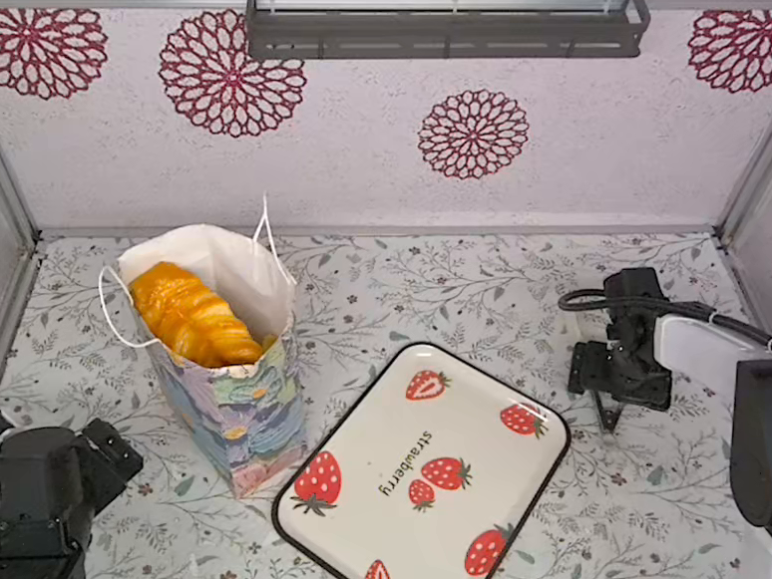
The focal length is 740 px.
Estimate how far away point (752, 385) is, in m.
0.56
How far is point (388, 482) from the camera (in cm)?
95.2
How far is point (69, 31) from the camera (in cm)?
100.6
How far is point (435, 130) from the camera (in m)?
1.15
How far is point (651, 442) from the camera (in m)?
0.99
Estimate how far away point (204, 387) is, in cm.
76.9
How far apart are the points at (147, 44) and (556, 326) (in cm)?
71.7
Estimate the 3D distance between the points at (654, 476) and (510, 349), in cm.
25.8
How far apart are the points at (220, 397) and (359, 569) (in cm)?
28.0
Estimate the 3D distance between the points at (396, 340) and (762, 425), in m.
0.60
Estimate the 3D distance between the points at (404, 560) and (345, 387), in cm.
25.7
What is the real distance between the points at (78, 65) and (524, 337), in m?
0.75
